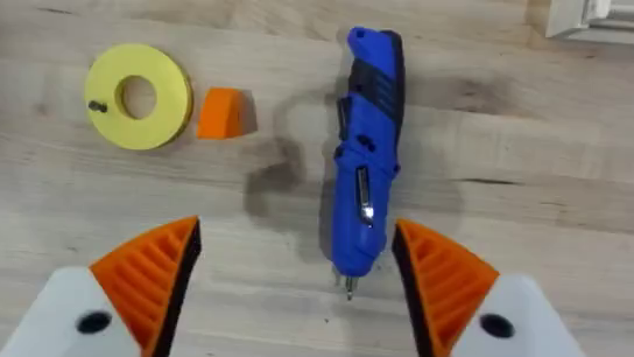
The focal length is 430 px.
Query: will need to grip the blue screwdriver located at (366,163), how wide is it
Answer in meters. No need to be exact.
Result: 0.05
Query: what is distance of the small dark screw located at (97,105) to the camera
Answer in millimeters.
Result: 362
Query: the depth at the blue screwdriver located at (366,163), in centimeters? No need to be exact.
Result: 35
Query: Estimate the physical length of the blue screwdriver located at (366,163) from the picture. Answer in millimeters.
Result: 201
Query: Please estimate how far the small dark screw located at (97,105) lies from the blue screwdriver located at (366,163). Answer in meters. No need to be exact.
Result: 0.23
